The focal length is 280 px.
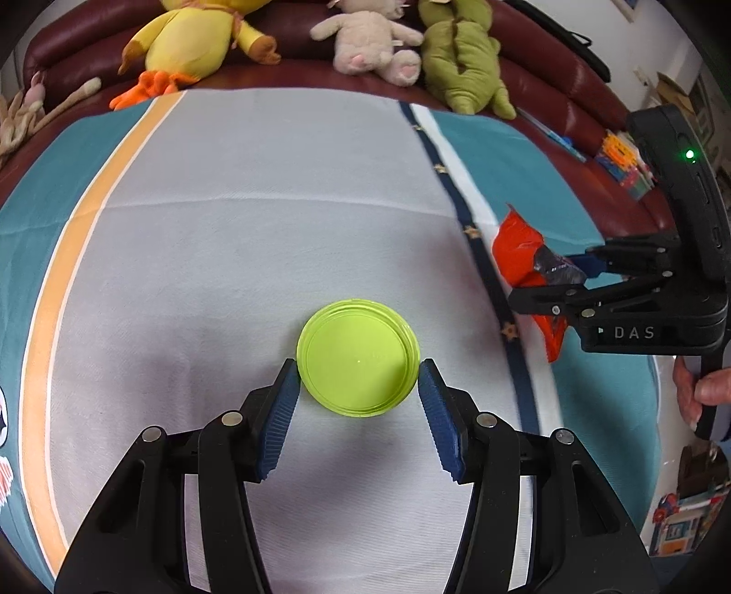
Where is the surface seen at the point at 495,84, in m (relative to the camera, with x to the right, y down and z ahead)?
(0.369, -0.568, 0.521)

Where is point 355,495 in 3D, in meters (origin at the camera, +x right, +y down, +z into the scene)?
(-0.001, 0.098, 0.114)

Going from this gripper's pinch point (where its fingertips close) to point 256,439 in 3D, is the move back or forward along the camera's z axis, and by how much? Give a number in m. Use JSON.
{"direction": "back", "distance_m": 0.064}

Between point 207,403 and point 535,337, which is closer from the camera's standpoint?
point 207,403

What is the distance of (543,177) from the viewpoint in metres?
0.317

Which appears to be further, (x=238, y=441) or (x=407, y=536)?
(x=407, y=536)

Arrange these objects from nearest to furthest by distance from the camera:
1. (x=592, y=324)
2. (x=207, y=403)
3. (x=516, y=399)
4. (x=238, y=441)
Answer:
(x=238, y=441), (x=592, y=324), (x=207, y=403), (x=516, y=399)

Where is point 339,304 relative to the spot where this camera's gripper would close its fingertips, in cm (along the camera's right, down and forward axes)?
(-0.8, -3.1, 0.0)

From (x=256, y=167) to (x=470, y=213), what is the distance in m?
0.193

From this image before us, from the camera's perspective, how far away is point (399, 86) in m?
0.494

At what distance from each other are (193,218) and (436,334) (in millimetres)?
183

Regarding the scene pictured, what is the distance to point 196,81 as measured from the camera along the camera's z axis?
39.5 centimetres

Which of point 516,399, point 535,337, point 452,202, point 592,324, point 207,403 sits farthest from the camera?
point 452,202

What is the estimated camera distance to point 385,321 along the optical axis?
0.133 meters

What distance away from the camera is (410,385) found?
0.399 feet

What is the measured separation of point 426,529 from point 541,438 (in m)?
0.094

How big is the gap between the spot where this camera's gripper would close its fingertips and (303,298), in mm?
55

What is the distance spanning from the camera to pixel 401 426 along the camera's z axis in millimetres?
137

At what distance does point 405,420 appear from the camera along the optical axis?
139 millimetres

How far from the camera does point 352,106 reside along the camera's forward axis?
29.7cm

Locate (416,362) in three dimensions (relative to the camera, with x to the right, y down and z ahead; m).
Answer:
(0.027, 0.030, 0.126)

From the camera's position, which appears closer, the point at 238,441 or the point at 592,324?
the point at 238,441

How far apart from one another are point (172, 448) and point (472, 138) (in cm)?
43.9

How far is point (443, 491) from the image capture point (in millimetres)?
122

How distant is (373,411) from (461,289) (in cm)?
11.3

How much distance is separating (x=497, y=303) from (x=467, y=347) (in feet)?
0.163

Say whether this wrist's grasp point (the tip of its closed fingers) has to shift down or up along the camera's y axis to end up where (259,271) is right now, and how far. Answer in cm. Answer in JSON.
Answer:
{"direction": "up", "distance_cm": 5.0}
